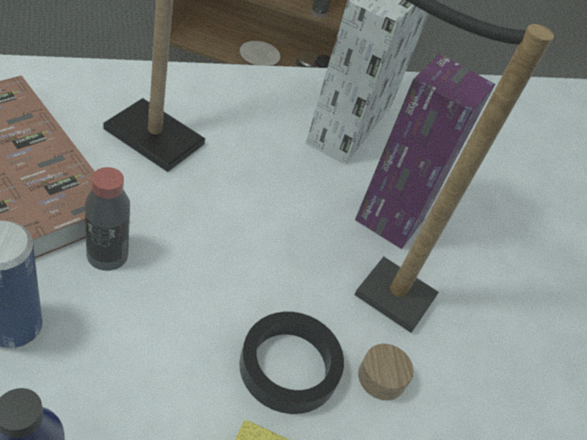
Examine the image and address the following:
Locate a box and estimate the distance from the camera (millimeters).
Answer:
(423, 148), 745 millimeters

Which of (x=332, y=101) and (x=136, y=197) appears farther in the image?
(x=332, y=101)

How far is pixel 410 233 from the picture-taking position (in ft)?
2.73

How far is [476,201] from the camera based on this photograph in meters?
0.94

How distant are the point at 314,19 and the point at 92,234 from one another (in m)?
1.59

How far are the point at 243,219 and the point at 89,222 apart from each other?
0.655 feet

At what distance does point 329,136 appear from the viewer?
0.91 m

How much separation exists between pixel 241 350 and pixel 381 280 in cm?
19.0

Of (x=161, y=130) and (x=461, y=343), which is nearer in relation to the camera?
(x=461, y=343)

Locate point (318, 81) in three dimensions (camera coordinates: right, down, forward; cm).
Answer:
(3.7, -20.8, 103.9)

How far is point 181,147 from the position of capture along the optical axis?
34.10 inches

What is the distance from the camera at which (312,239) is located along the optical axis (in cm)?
83.2

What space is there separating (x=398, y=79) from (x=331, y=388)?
0.48 m

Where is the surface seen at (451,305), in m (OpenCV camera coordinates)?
(0.185, 0.100, 0.809)

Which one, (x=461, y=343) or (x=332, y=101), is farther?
(x=332, y=101)

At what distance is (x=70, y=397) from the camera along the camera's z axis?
64.4 centimetres

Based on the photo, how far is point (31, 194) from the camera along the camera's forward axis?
747 mm

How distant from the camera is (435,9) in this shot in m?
0.57
